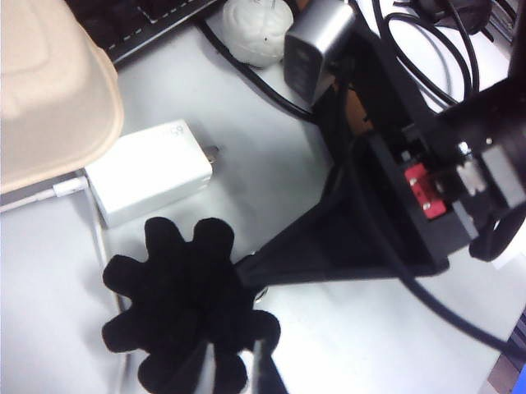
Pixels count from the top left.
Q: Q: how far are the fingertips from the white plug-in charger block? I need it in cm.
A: 15.1
